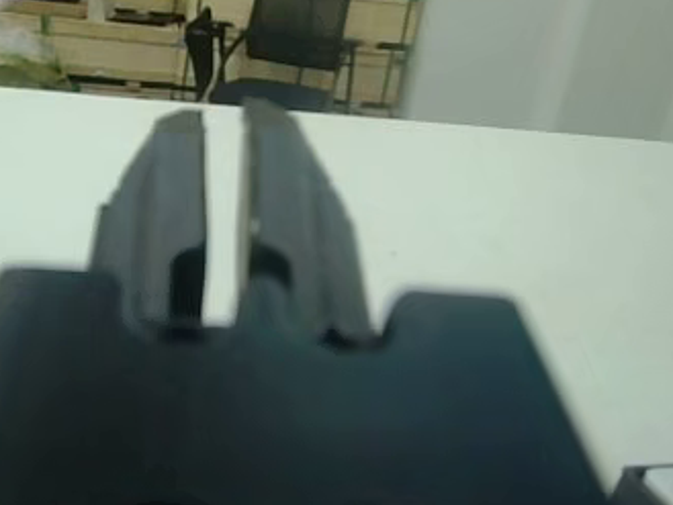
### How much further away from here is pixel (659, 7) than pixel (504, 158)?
180.0 cm.

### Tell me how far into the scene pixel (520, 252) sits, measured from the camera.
42.8 cm.

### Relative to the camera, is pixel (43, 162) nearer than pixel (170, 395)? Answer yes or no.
No.

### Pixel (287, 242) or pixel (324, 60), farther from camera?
Pixel (324, 60).

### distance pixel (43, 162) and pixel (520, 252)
34.5 cm.

